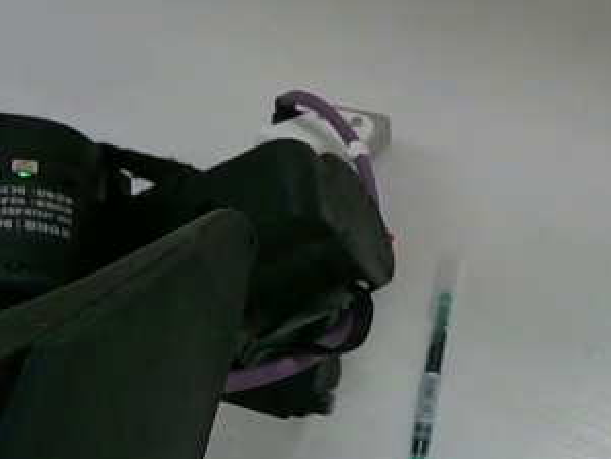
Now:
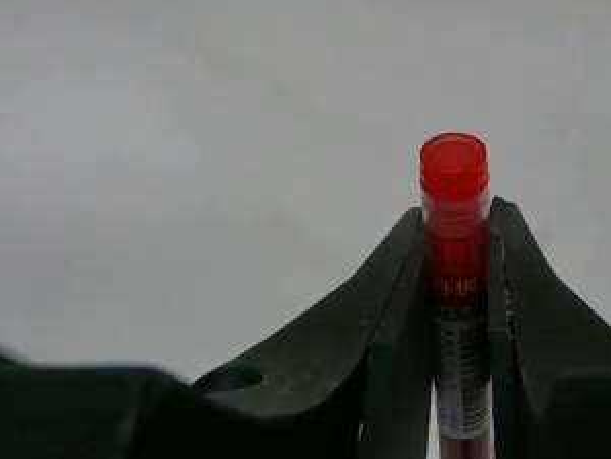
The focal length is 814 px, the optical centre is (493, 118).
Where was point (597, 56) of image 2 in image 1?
[490, 115]
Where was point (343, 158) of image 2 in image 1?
hidden
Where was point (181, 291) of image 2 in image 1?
hidden
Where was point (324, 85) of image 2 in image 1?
[248, 134]
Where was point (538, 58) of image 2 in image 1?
[440, 116]
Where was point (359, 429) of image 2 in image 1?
on the gripper
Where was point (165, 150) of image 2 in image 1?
hidden
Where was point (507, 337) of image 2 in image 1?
on the gripper
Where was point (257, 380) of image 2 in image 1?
on the gripper
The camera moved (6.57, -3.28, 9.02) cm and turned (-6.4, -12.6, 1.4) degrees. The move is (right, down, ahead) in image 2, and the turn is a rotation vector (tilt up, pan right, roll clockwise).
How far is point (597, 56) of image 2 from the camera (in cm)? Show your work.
Same point in image 1: (490, 115)
Lens distortion: small
Corrected for the turn = (490, 115) rotated by (6.4, 12.6, -1.4) degrees = (671, 20)
Parallax in x = 671 - 597 = 74 px
Pixels from centre = 671 - 493 = 178 px
Depth = (focal length * move right - pixels from centre * move ahead) / parallax = (814 * 6.57 - 178 * 9.02) / 74 = (5347.98 - 1605.56) / 74 = 3742.42 / 74 = 50.6 cm
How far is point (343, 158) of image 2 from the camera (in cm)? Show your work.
Same point in image 1: hidden, so can't triangulate
Estimated depth: about 51.2 cm
